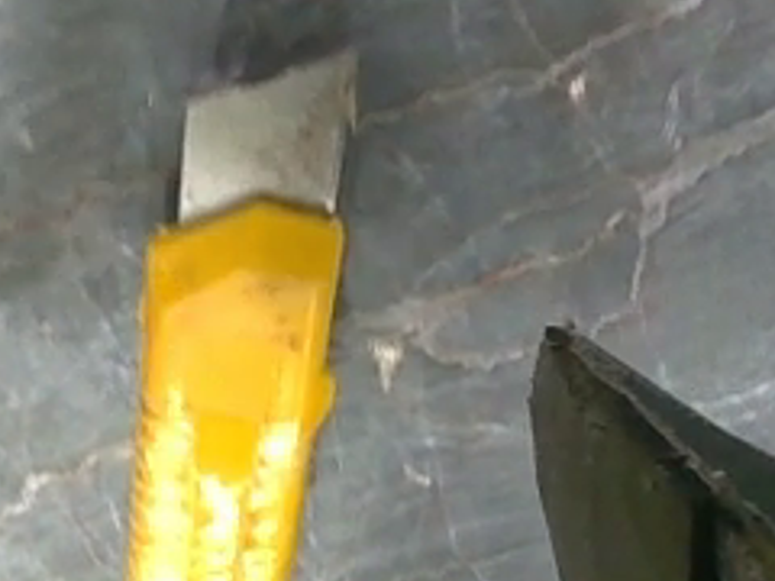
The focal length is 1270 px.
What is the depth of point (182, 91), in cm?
14.5
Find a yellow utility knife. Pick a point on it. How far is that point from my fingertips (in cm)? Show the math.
Where the fingertips would meet: at (252, 366), depth ≈ 14.9 cm
Yellow utility knife: at (237, 305), depth ≈ 14.5 cm
Ahead = object depth - fingertip depth = 14.5 - 14.9 = -0.4 cm
Right of the fingertips ≈ -0.2 cm
Down from the fingertips ≈ -0.7 cm
Total distance = √(ahead² + right² + down²) = √((-0.4)² + (-0.2)² + (-0.7)²) = 0.8 cm
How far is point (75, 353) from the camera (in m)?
0.166
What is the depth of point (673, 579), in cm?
9.6
